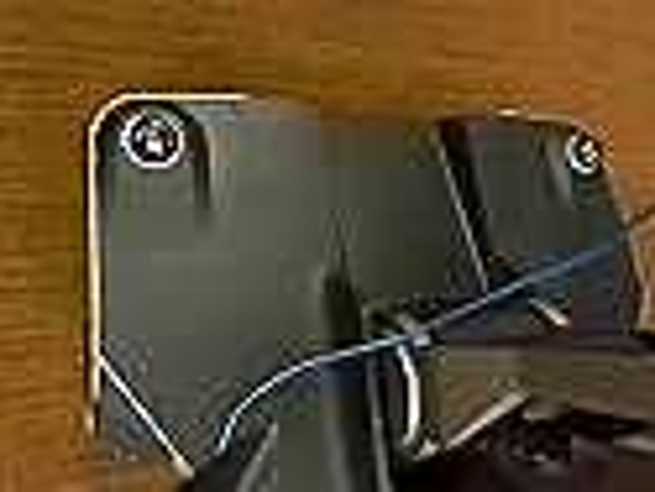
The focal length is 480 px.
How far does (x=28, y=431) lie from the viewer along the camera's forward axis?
0.508m

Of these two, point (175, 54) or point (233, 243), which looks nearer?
point (233, 243)

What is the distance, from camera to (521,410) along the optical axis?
31.5 centimetres

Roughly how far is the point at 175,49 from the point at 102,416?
414 millimetres

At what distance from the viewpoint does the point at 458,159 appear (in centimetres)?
58.9

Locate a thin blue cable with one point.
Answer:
(479, 300)

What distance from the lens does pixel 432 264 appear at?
0.541m

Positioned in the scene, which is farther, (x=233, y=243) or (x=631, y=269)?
(x=631, y=269)

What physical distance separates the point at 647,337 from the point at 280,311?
0.286 metres

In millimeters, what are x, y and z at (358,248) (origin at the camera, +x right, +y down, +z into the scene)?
(34, 3, 514)

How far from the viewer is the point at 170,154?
44.2cm

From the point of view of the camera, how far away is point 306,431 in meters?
0.426

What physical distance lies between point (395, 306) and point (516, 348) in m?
0.184

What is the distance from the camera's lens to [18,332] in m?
0.545

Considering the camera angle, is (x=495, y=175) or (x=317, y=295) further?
(x=495, y=175)

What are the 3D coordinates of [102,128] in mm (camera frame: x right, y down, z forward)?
(-203, -107, 436)

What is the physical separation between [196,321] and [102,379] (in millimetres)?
85

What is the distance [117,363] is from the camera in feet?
1.293
